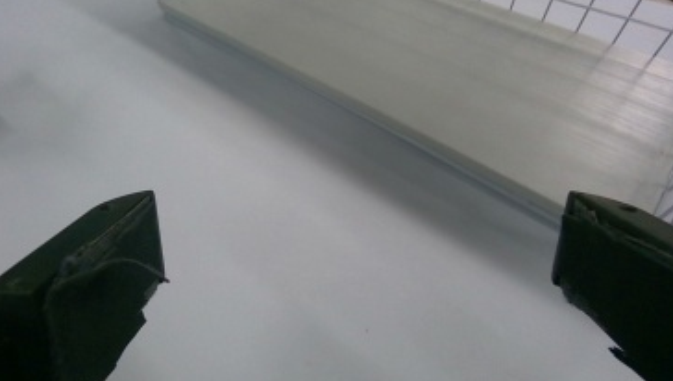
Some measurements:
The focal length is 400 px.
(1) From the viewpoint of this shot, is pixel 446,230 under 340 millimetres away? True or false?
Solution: True.
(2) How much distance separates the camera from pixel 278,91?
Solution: Maybe 29.1 centimetres.
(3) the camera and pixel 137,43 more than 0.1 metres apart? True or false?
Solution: True.
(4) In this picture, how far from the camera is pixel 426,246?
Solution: It's roughly 21.9 centimetres from the lens.
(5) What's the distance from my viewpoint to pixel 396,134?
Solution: Roughly 25.4 centimetres from the viewpoint.
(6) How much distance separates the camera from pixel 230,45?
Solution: 31.1 centimetres from the camera.
